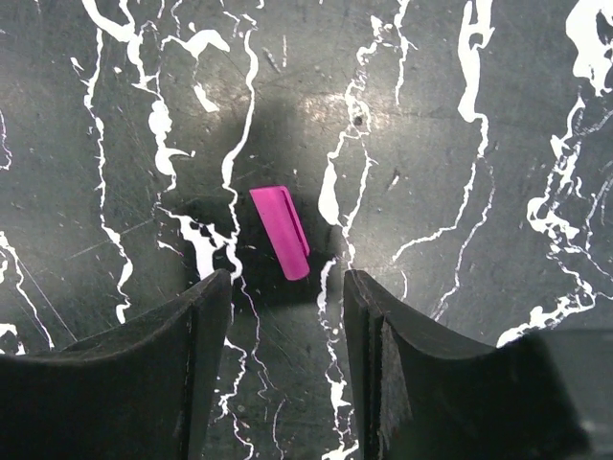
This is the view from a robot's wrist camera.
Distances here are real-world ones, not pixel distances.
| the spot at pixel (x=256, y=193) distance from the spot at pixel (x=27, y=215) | 9.4 cm |
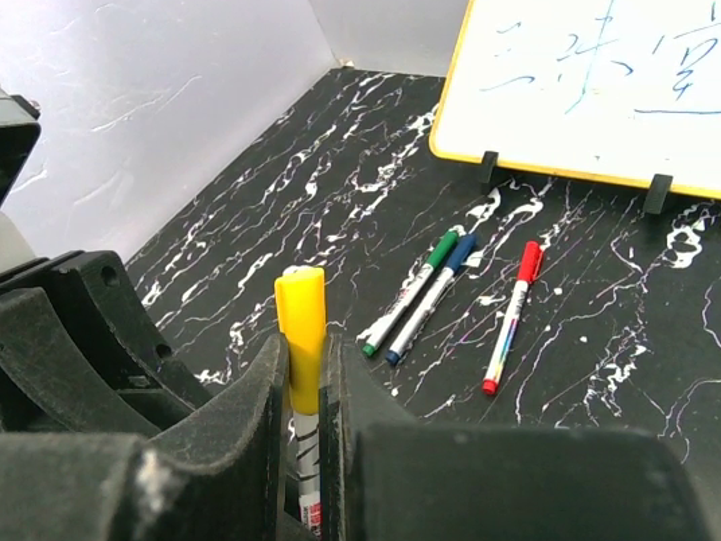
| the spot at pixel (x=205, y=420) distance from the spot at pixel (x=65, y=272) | 10.8 cm |
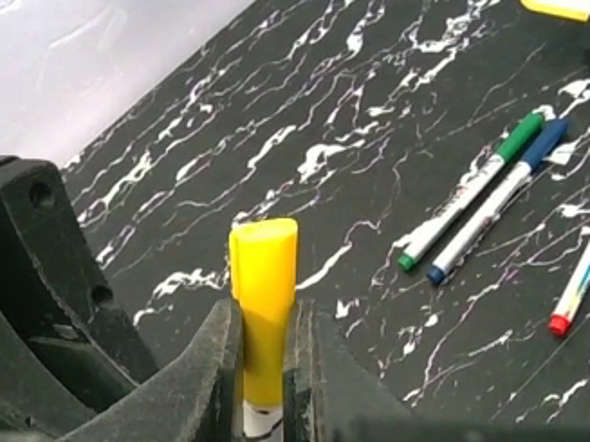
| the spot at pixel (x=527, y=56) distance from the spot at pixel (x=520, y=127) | 8.6 cm |
